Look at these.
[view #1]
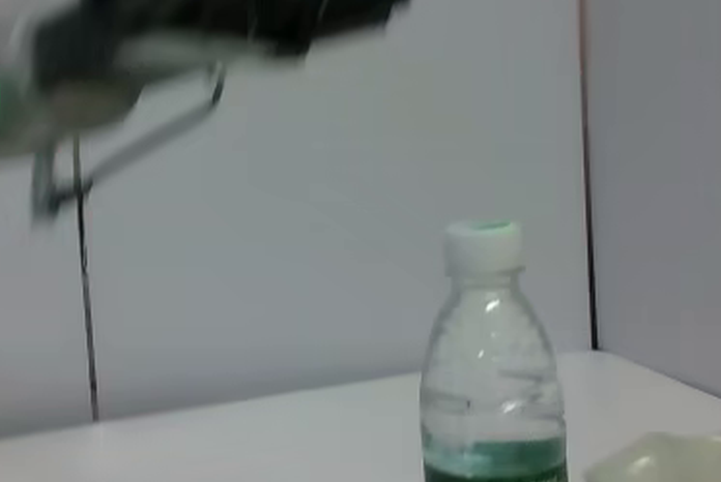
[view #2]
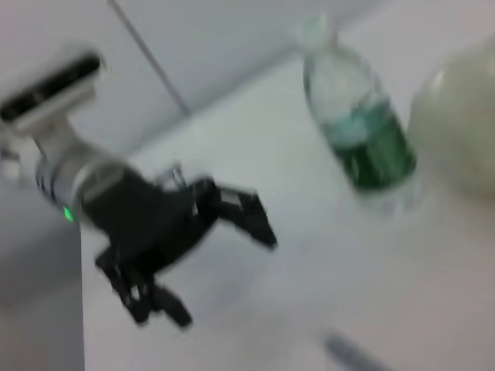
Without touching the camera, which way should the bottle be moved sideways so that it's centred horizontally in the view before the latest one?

left

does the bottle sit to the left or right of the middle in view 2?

right

